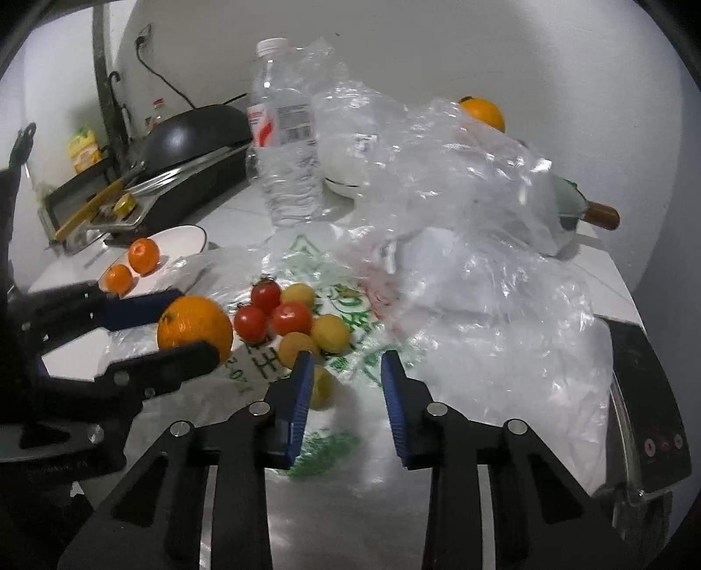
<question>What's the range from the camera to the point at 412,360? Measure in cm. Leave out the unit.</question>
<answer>16.5</answer>
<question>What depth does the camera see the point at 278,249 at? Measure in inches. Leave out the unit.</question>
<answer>9.2</answer>
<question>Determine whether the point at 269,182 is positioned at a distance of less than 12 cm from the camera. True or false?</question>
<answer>false</answer>
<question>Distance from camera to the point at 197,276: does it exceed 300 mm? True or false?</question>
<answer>false</answer>
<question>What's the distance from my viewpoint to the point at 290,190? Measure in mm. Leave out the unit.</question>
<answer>268</answer>
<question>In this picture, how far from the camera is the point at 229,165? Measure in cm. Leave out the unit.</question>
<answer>44.4</answer>
